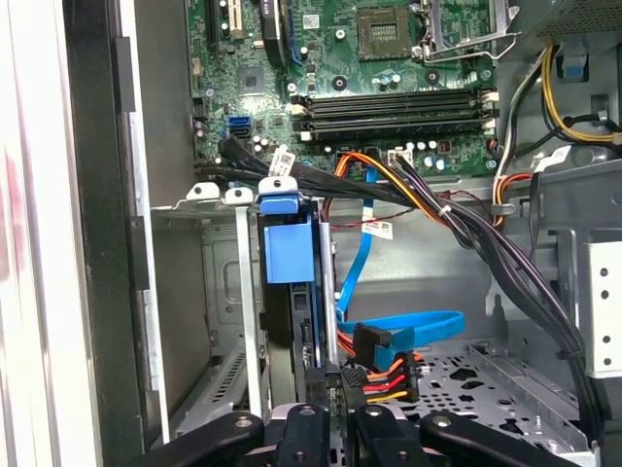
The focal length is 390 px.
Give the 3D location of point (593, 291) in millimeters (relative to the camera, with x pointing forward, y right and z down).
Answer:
(169, 126, 24)

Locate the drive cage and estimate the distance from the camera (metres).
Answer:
(223, 293), 0.329 metres

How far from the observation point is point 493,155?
305 mm

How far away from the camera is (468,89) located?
303 millimetres

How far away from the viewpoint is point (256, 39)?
1.015 ft

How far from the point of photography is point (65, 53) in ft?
0.517

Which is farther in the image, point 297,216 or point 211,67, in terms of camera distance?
point 211,67

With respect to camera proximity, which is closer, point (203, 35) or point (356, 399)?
point (356, 399)

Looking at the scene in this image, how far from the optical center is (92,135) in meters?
0.158

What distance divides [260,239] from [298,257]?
0.76 inches

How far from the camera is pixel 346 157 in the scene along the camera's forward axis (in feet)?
0.924

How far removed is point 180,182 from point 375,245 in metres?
0.166

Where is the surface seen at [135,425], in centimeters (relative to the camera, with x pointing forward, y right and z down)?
(16.1, -7.3, 7.9)

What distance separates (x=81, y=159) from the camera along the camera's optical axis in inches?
6.22

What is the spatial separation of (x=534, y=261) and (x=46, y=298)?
400mm

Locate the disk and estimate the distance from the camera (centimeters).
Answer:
(288,243), 17.5 centimeters

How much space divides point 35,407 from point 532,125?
49.5 centimetres

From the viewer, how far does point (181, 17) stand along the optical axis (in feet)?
0.992
